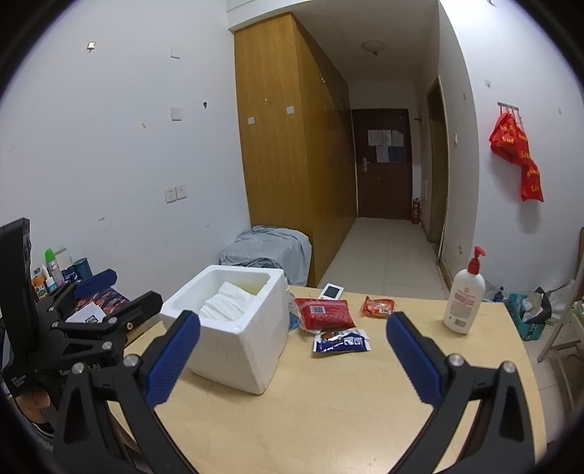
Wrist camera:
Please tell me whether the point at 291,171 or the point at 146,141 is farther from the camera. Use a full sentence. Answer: Ranking the point at 291,171 and the point at 146,141 by depth, the farther comes out as the point at 291,171.
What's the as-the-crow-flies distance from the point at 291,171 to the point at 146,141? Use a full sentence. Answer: distance from the point at 291,171 to the point at 146,141 is roughly 109.9 cm
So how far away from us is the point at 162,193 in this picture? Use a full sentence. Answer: The point at 162,193 has a depth from the camera of 114.6 cm.
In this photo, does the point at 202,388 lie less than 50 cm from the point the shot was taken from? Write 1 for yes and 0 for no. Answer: 1
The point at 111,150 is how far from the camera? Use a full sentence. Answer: Along the camera's viewing axis, the point at 111,150 is 78.4 cm out.
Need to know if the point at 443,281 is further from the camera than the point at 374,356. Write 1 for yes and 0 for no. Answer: 1
